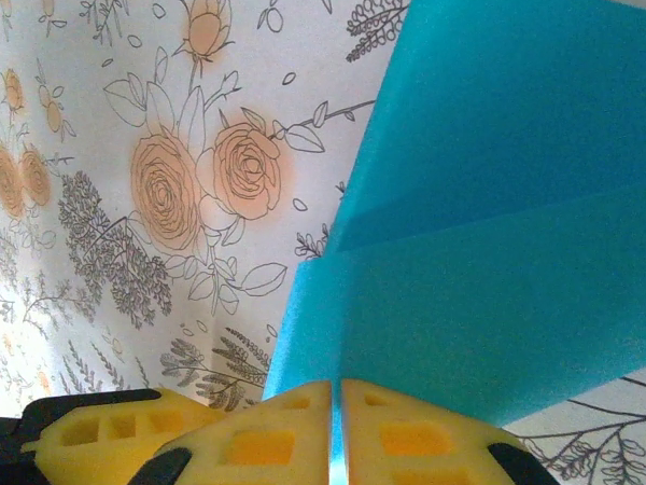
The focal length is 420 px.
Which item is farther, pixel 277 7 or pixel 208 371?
pixel 208 371

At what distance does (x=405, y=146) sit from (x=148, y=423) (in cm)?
12.1

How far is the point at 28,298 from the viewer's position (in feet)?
0.832

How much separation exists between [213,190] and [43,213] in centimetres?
13.4

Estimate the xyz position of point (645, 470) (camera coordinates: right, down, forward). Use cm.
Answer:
(5.7, 4.0, 7.2)

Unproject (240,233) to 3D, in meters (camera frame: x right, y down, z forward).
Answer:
(-0.024, -0.003, 0.122)

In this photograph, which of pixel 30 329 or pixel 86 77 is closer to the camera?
pixel 86 77

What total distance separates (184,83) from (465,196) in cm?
9.0

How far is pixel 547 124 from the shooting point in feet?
0.198

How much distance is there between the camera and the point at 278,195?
10.9 centimetres

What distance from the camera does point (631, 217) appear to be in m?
0.058

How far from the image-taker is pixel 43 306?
240 mm

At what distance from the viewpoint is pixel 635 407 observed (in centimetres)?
7.1

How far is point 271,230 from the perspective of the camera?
114mm

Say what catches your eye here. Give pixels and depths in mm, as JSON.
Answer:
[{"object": "layered sheet", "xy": [502, 230], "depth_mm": 66}]

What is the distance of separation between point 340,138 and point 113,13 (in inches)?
3.76

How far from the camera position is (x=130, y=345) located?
0.602ft

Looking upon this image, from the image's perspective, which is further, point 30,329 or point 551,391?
point 30,329
